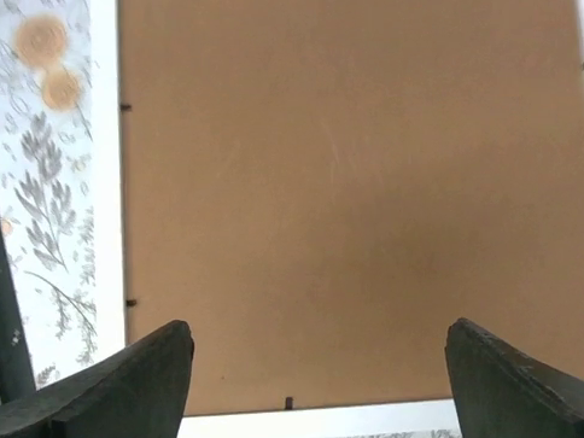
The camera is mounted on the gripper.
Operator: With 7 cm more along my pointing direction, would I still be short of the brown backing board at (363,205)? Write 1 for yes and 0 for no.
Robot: 1
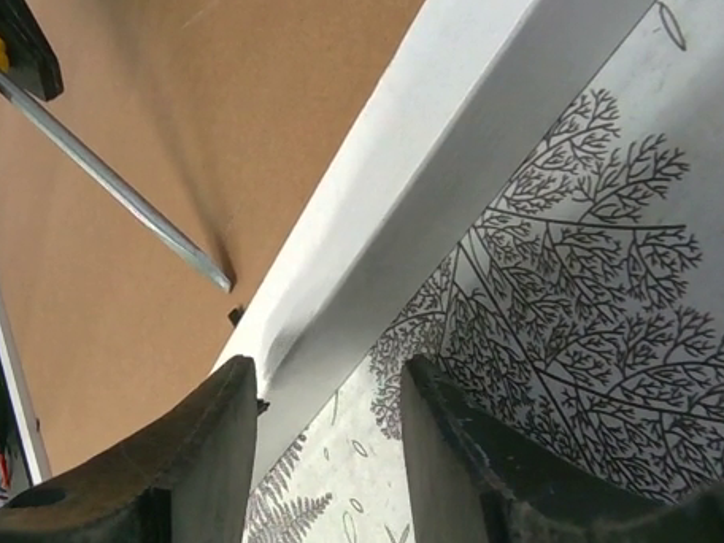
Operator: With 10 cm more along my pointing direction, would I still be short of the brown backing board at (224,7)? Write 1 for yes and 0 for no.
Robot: 0
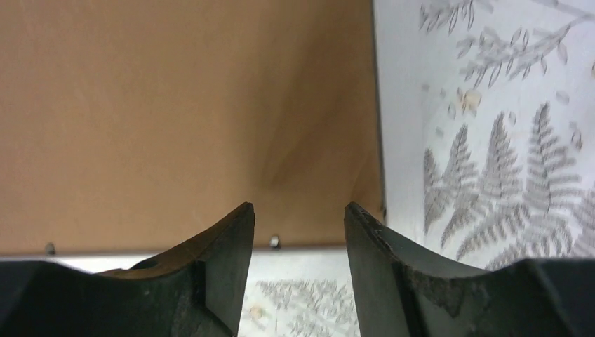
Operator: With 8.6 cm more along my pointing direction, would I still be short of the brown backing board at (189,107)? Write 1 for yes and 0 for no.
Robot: 0
